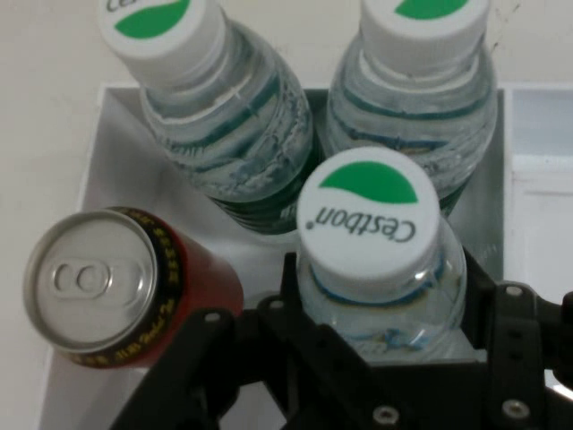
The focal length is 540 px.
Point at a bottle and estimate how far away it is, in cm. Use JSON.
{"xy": [413, 90], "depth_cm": 16.3}
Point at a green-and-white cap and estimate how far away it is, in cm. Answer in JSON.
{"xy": [418, 38], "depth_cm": 14.1}
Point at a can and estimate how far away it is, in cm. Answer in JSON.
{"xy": [114, 279], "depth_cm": 20.3}
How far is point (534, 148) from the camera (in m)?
0.287
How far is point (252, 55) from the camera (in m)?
0.169
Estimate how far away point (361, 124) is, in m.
0.182
